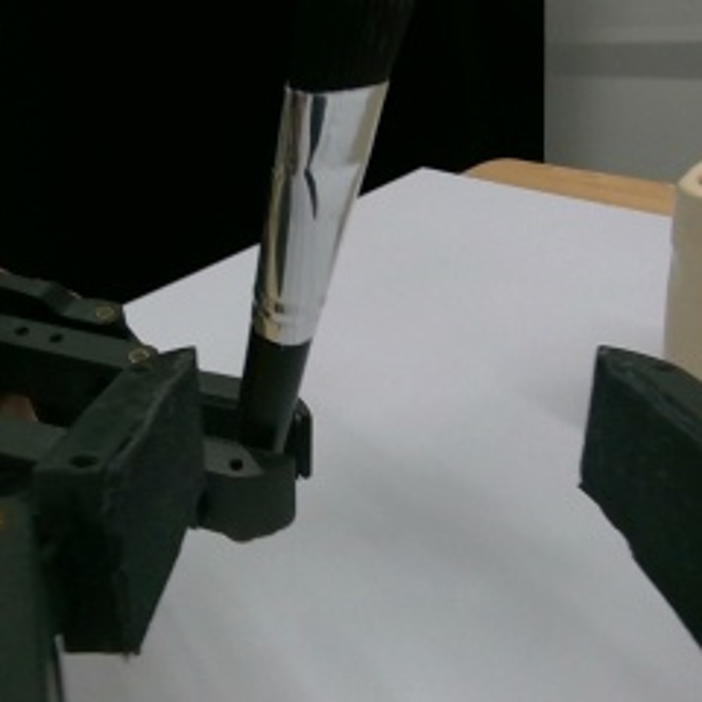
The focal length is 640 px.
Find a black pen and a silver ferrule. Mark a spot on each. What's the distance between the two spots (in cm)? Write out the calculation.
Black pen: at (361, 54), depth ≈ 8.5 cm
Silver ferrule: at (326, 136), depth ≈ 9.2 cm
Offset in the image plane ≈ 1.0 cm
Depth offset = 9.2 - 8.5 = 0.7 cm
Distance = √(offset in the image plane² + depth offset²) = √(1.0² + 0.7²) = 1.2 cm
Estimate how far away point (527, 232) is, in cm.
44.9
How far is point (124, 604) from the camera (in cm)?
7.3
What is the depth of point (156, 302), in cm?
48.1
